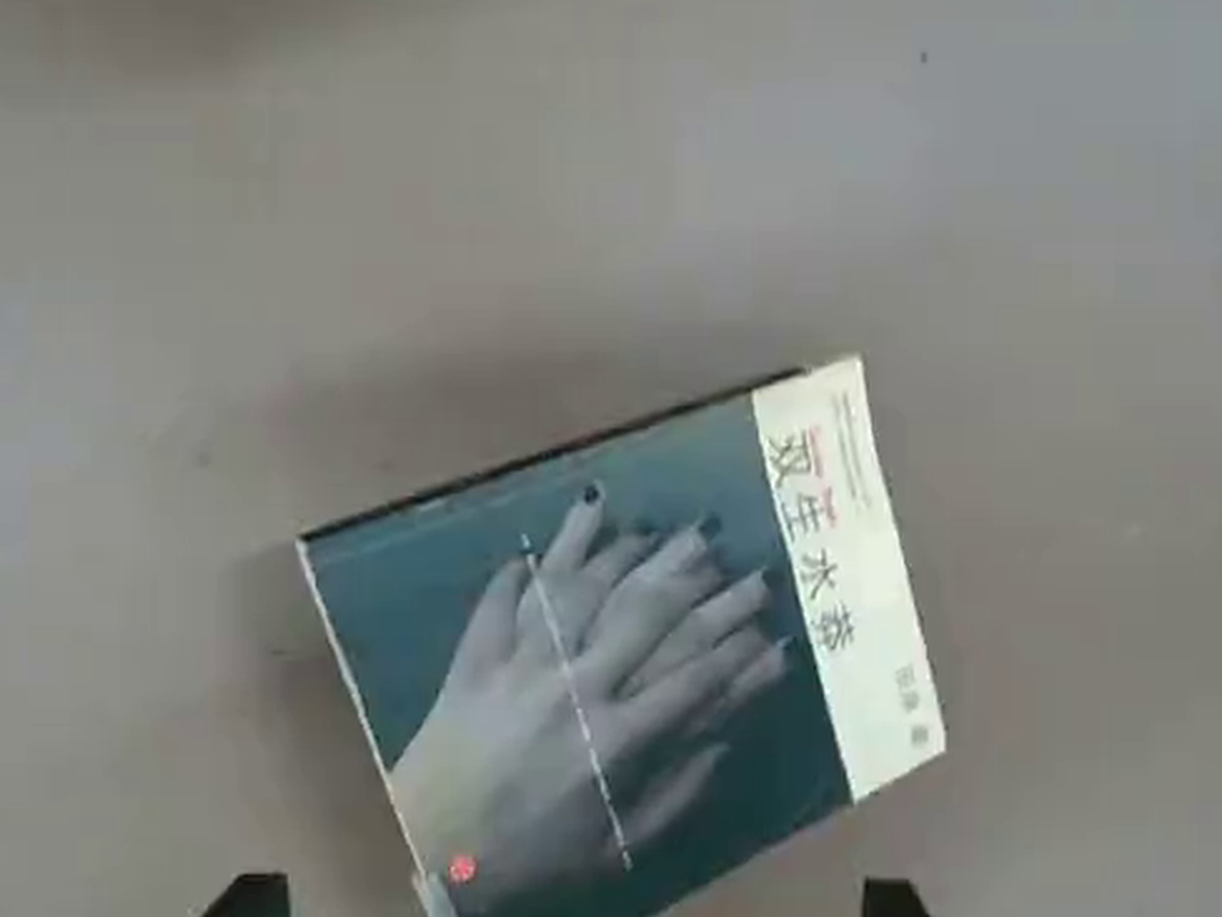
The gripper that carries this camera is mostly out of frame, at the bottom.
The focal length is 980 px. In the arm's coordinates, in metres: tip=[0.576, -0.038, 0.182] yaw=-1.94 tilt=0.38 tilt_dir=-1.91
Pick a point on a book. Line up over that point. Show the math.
Book: pixel (632, 652)
Spot straight below the gripper: (426, 687)
Offset right in the image ≈ 0.071 m
Offset up in the image ≈ 0.004 m
Image right, in the arm's axes = (cos(yaw), sin(yaw)) = (cos(-1.94), sin(-1.94)) = (-0.361, -0.933)
Image up, in the arm's axes = (-sin(yaw), cos(yaw)) = (0.933, -0.361)
Move = offset right · image right + offset up · image up = 0.071 · (-0.361, -0.933) + 0.004 · (0.933, -0.361) = (-0.022, -0.068) m
Target = tip + move = (0.576, -0.038) + (-0.022, -0.068) = (0.554, -0.106) m
Distance to move = √((-0.022)² + (-0.068)²) = 0.071 m
Lined up before the move (within 0.02 m)? 0.071 ≥ 0.02, so no
